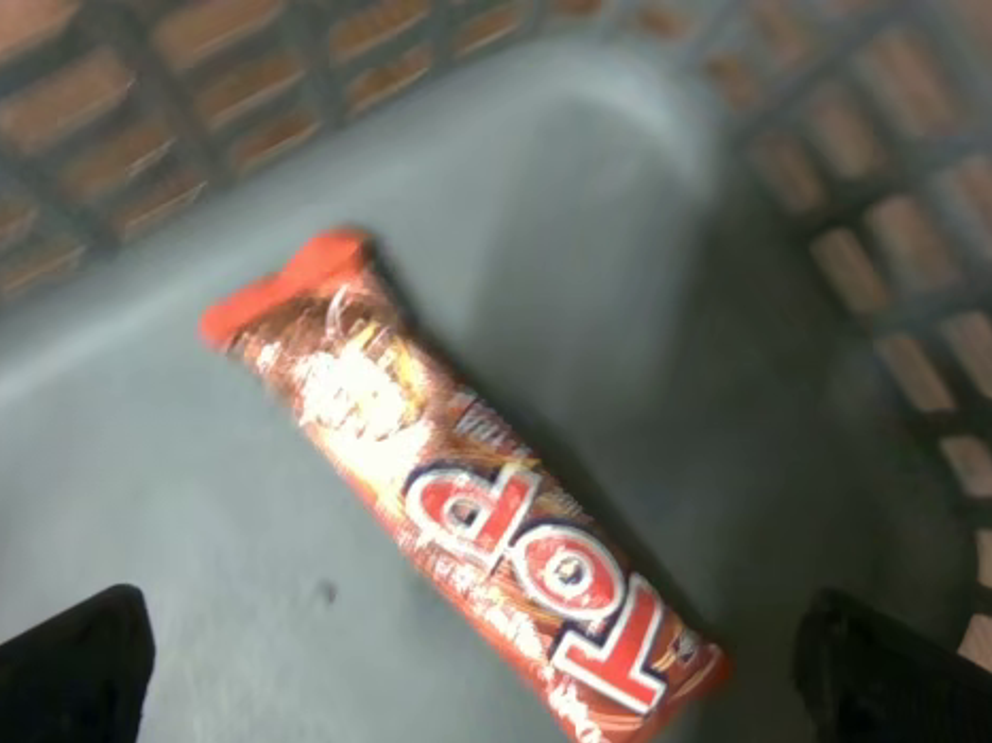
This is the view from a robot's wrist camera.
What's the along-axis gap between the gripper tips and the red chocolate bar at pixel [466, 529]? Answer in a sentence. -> The gripper's remaining advance to be level with the red chocolate bar at pixel [466, 529] is 8.3 cm.
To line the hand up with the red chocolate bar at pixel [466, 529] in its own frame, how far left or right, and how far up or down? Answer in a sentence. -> The in-plane displacement from the gripper axis to the red chocolate bar at pixel [466, 529] amounts to 0.1 cm left and 4.8 cm down.
